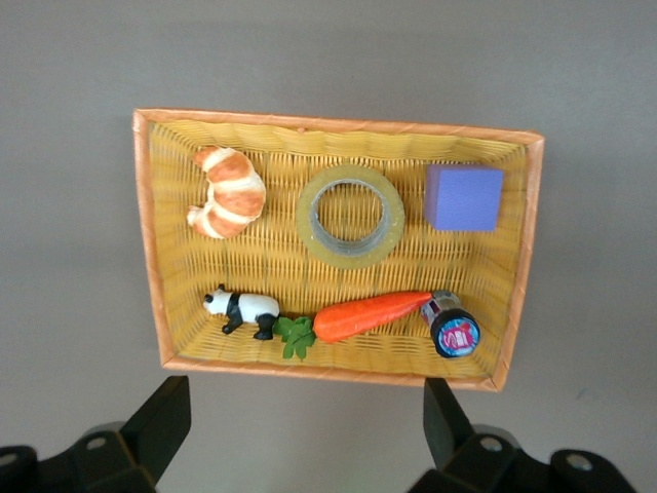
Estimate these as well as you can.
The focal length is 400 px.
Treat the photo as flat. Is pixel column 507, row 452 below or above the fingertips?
below
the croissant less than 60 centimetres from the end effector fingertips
yep
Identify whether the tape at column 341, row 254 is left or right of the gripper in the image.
right
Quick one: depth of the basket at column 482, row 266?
45.7 centimetres
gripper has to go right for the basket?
yep
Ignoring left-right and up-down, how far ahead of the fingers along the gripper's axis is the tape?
26.5 centimetres
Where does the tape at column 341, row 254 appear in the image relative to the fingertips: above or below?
above
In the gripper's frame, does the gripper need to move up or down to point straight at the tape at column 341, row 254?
up
